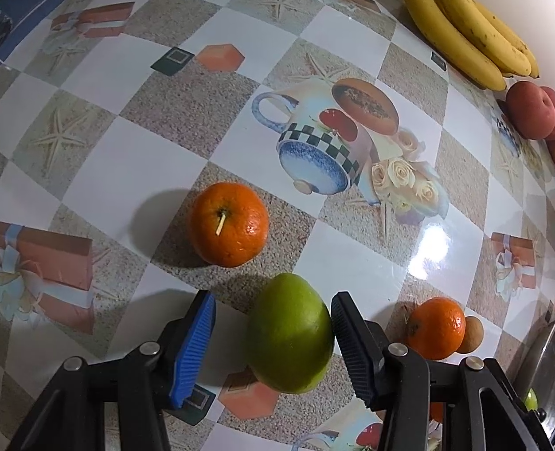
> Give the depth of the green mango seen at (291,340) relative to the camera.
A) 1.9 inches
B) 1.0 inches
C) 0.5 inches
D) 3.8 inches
D)
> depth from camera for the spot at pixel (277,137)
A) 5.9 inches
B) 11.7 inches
A)
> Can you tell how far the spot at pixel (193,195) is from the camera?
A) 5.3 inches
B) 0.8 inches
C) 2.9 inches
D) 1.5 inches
A)
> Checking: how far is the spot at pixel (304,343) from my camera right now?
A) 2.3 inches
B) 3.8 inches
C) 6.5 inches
B)
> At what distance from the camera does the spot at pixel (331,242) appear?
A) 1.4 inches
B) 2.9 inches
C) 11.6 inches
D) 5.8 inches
D)
